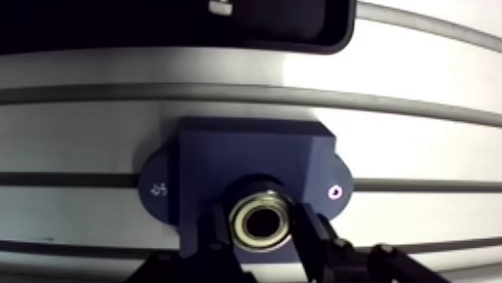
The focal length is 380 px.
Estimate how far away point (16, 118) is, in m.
0.19
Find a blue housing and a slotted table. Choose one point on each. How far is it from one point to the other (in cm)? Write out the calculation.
Blue housing: at (213, 156), depth ≈ 17.3 cm
Slotted table: at (438, 141), depth ≈ 19.5 cm
Difference across the image ≈ 14.2 cm
Depth difference = 19.5 - 17.3 = 2.2 cm
Distance = √(difference across the image² + depth difference²) = √(14.2² + 2.2²) = 14.4 cm
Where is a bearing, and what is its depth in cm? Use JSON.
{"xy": [262, 219], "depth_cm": 17.5}
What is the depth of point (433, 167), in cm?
20.2
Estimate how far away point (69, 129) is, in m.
0.19
